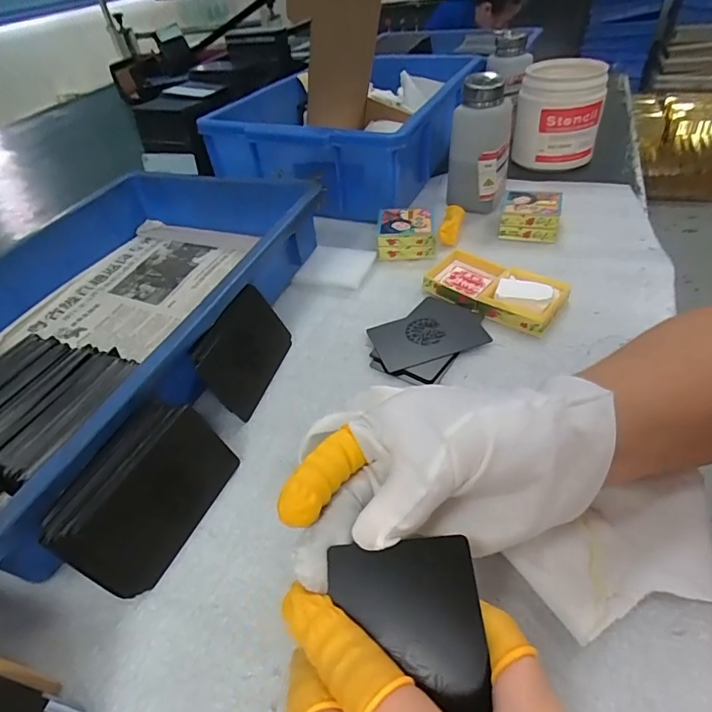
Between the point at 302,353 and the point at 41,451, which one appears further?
the point at 302,353

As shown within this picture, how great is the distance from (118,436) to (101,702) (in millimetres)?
123

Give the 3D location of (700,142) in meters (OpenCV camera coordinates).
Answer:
(1.464, -0.908, 1.930)

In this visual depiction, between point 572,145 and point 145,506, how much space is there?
0.564m

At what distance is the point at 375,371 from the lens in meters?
0.337

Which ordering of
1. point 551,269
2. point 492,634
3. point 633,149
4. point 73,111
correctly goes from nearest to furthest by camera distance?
point 492,634 → point 551,269 → point 633,149 → point 73,111

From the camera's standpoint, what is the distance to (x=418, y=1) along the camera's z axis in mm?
2125

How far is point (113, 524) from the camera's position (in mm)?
228

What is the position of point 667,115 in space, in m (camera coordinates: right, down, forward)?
(1.356, -1.047, 1.974)

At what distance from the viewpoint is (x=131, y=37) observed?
165.6 centimetres

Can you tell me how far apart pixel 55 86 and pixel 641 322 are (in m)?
2.144

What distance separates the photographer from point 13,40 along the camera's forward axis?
5.051ft

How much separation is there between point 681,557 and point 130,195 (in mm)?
561

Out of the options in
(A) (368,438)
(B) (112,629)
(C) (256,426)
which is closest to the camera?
(A) (368,438)

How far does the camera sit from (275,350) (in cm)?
34.7

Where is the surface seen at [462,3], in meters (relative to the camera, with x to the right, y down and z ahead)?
(0.440, -1.456, 1.871)

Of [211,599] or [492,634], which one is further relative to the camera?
[211,599]

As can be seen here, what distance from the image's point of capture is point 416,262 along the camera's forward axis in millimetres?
434

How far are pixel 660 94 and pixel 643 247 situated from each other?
89.15 inches

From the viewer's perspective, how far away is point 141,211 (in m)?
0.509

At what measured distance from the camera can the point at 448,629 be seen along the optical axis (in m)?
0.161

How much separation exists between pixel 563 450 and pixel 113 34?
2.103m

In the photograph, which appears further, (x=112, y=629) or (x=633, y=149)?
(x=633, y=149)
